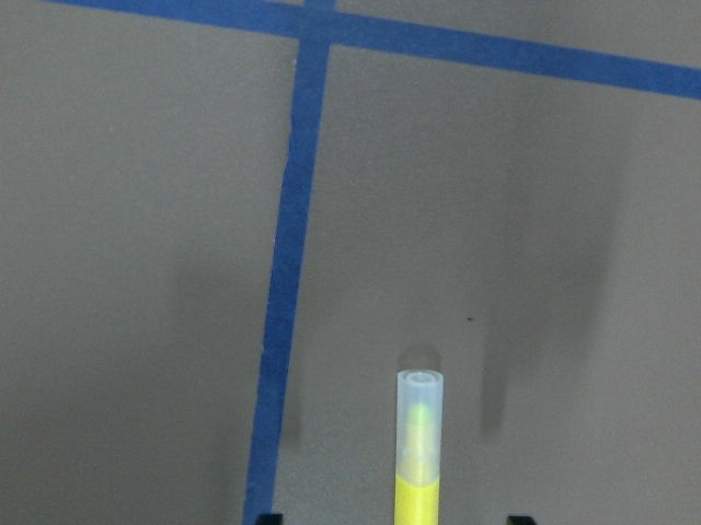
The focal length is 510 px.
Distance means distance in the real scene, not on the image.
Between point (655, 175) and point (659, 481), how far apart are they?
0.376 ft

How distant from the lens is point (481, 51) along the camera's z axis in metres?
0.167

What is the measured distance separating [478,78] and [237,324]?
0.117m

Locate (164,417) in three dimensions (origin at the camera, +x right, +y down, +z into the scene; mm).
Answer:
(-66, 55, 178)

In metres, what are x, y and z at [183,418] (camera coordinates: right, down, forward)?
(-0.059, 0.056, 0.178)

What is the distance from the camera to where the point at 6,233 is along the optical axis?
0.552 feet

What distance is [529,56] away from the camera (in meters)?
0.168

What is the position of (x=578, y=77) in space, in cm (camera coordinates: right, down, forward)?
(7.7, -6.2, 17.0)

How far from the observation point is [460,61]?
0.550 feet

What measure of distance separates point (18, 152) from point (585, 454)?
22.5 centimetres

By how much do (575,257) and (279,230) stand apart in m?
0.104

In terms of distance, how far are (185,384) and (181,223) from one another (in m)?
0.056

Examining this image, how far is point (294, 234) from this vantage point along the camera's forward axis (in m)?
0.172

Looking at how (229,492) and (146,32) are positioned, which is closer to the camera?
(146,32)

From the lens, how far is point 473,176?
0.172 metres

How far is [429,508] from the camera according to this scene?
0.582 ft

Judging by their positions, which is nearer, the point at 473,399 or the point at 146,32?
the point at 146,32

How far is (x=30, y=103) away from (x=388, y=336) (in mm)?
142

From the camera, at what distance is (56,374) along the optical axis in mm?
175

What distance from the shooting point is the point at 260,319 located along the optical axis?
17.5 centimetres
